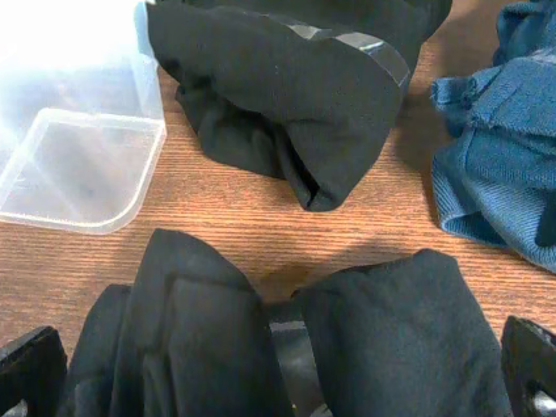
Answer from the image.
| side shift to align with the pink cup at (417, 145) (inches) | not in frame |
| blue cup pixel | not found |
